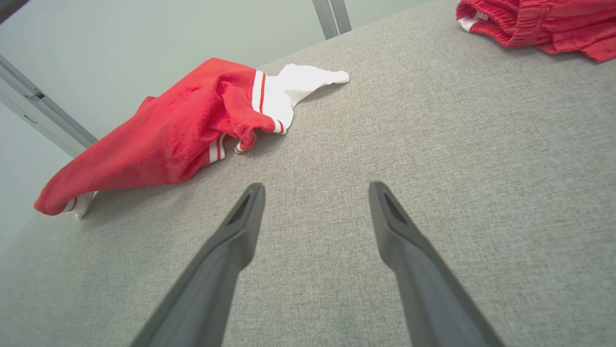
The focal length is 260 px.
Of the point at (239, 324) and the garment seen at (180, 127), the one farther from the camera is the garment seen at (180, 127).
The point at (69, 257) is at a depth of 299 mm.
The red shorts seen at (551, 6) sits 181 mm from the camera.
